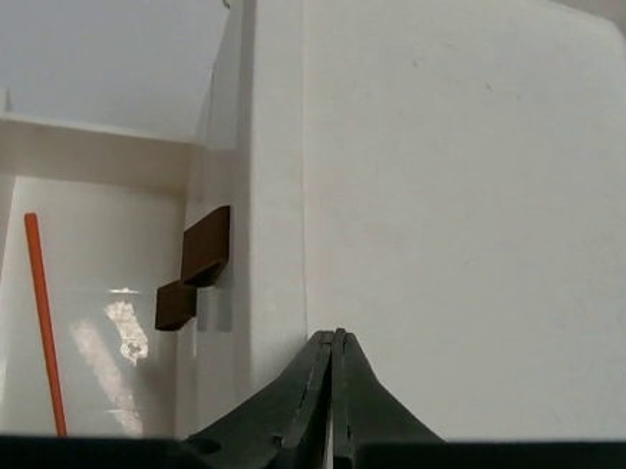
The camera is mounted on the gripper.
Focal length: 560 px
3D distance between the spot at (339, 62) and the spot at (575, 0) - 12.6 cm
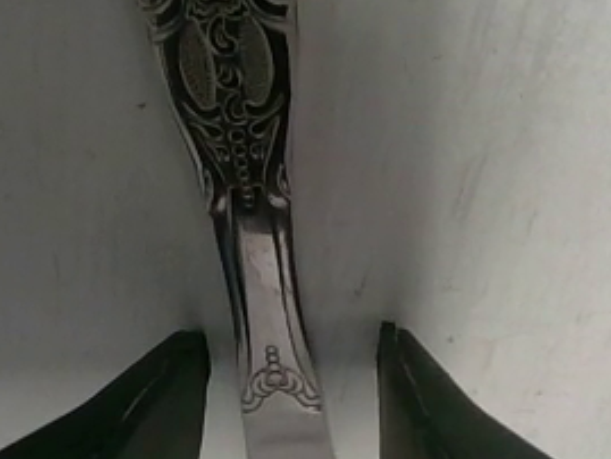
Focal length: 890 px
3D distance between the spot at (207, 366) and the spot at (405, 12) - 6.8 cm
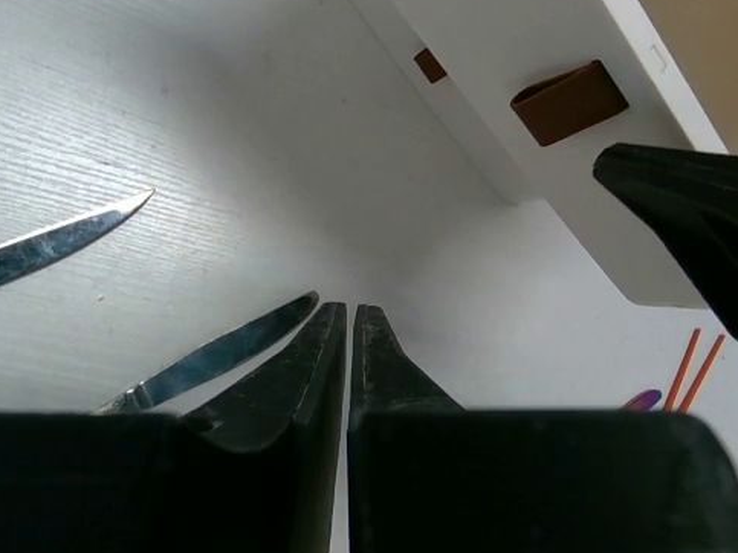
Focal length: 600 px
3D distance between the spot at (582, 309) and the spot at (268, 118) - 30.1 cm
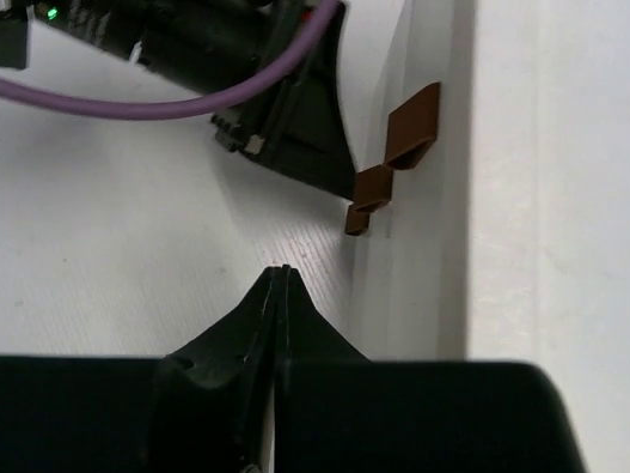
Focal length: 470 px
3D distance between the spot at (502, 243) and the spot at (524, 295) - 1.2 cm
